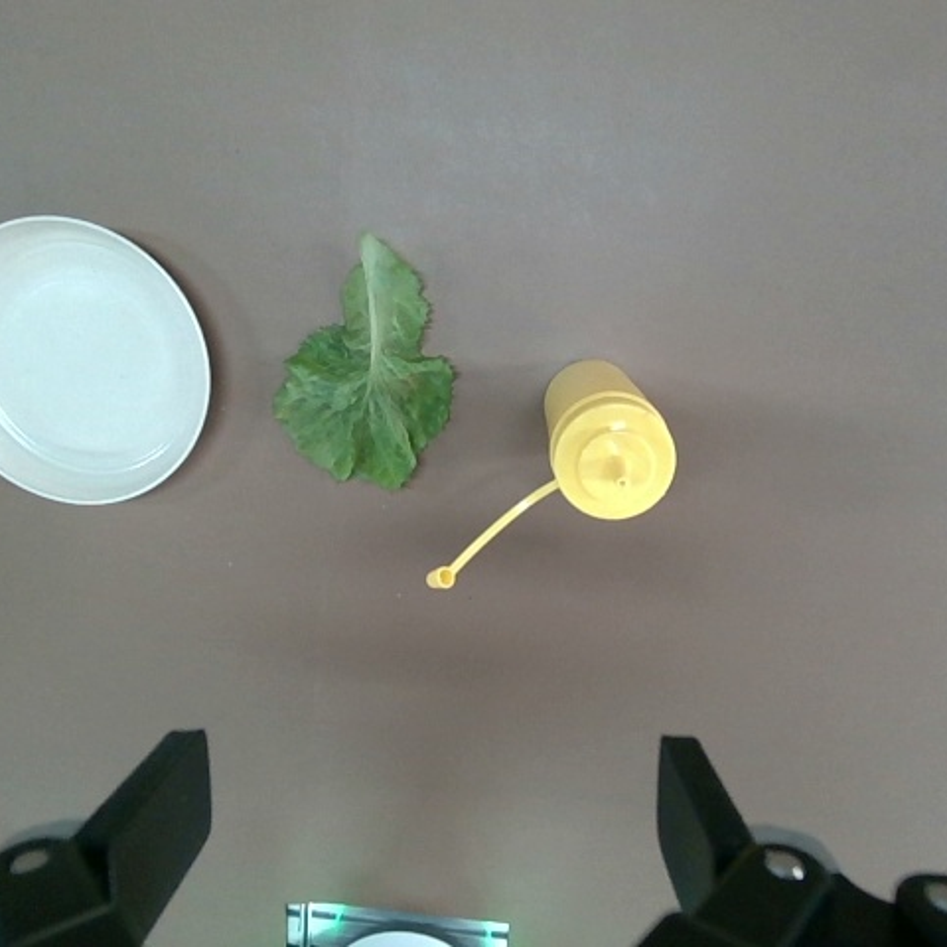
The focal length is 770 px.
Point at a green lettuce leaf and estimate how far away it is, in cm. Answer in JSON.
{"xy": [367, 385], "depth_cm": 52.3}
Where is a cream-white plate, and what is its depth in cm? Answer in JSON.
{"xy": [68, 358], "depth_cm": 54.1}
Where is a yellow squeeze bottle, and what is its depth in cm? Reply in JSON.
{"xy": [606, 438], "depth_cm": 37.2}
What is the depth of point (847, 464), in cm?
54.5
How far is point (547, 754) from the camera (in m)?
0.617
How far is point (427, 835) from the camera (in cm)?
64.2
